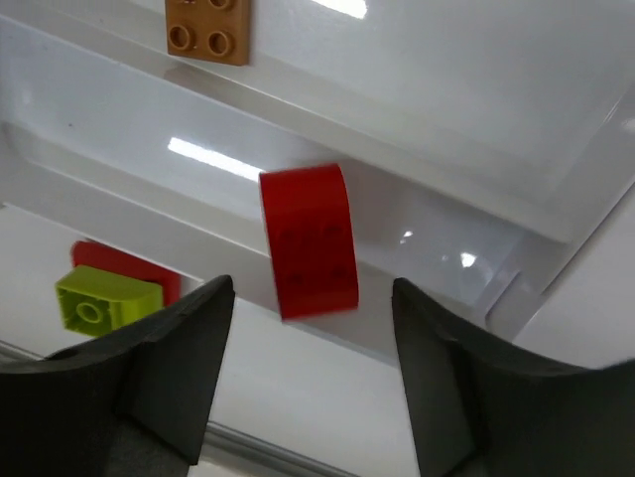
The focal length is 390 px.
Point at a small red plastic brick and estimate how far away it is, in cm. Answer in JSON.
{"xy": [305, 201], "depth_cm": 14.7}
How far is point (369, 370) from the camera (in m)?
0.24
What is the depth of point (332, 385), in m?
0.25
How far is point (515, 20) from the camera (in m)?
0.14
